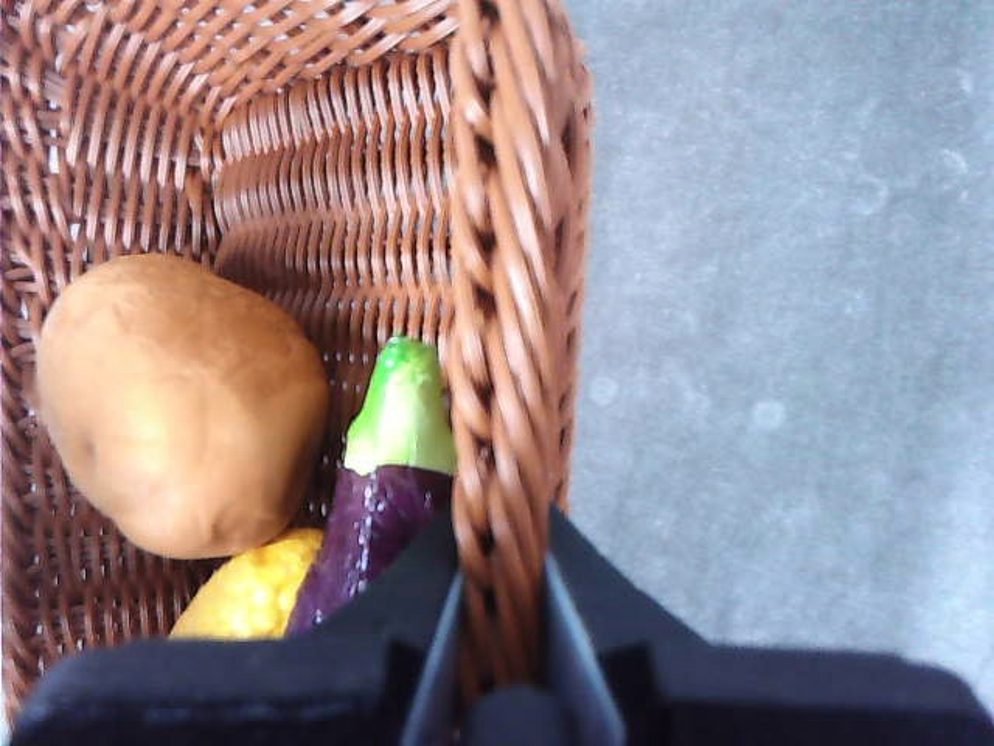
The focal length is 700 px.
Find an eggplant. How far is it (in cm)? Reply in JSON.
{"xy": [381, 504], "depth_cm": 14.1}
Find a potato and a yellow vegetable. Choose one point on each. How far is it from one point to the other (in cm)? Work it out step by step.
Potato: pixel (179, 404), depth ~ 16.4 cm
Yellow vegetable: pixel (257, 597), depth ~ 17.2 cm
Difference in the image plane ~ 5.0 cm
Depth difference = 17.2 - 16.4 = 0.8 cm
Total distance = sqrt(difference in the image plane**2 + depth difference**2) = sqrt(5.0**2 + 0.8**2) = 5.1 cm
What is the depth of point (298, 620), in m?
0.147
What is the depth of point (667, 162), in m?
0.282
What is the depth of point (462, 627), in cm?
10.0
